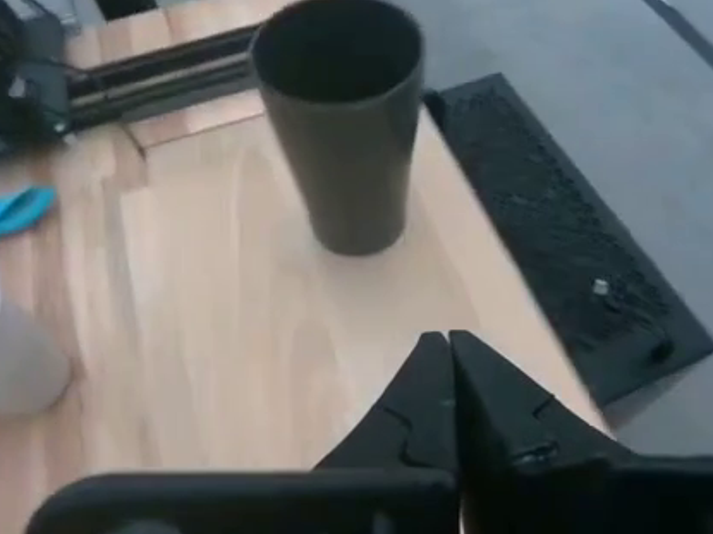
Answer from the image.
**How much distance separates the camera from the spot at (452,210)? [centimeters]**
35.4 centimetres

**What's the depth of the spot at (681,84) in this frame? [centimeters]**
174.9 centimetres

**the depth at the spot at (282,206)? [centimeters]**
36.5 centimetres

**How far are the spot at (452,210) and the spot at (282,206) from each other? [centimeters]**
11.0 centimetres

**Which is closest to the camera between the spot at (521,515) and the spot at (181,55)?**
The spot at (521,515)

**Let me know the depth of the spot at (330,323). [centimeters]**
32.0 centimetres

**Tell me how far into the scene the spot at (636,392) sits, measured from the camera. [centimeters]**
71.7 centimetres

